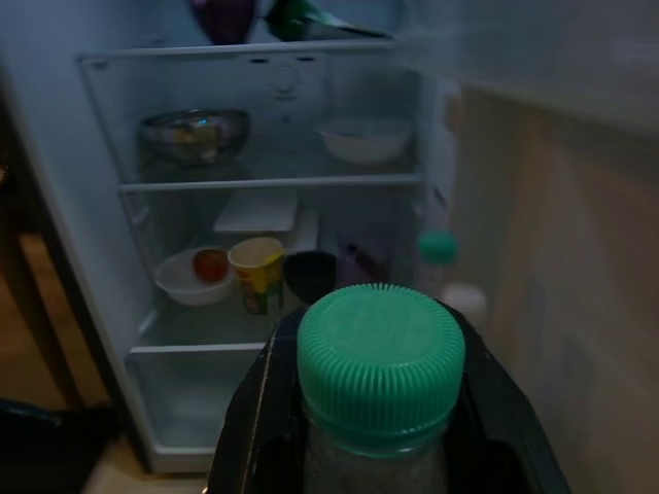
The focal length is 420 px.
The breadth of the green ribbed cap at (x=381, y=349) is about 26mm.
